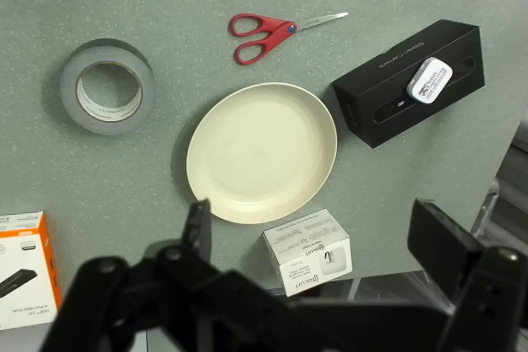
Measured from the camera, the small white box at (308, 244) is 26.1 inches away.
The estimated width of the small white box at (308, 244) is 5.6 inches.
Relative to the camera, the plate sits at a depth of 24.6 inches.
